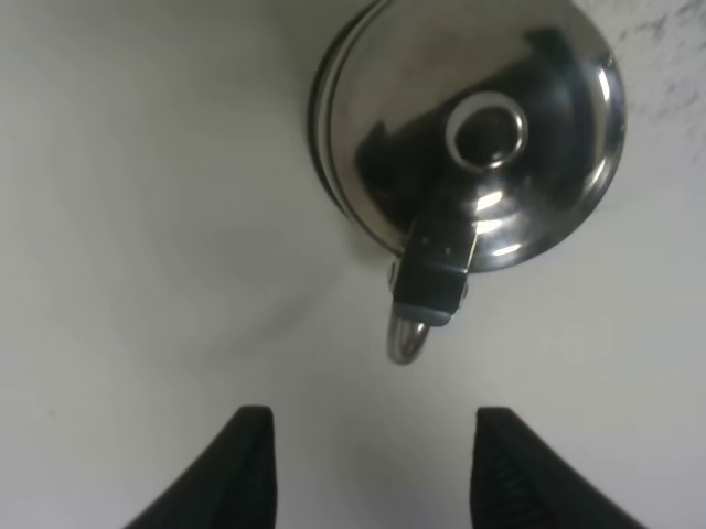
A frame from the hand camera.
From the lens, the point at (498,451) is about 10.3 cm away.
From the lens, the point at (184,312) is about 25.1 cm away.
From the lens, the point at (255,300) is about 25.0 cm away.
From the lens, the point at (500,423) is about 11.0 cm away.
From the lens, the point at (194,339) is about 25.3 cm away.
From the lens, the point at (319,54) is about 23.8 cm away.
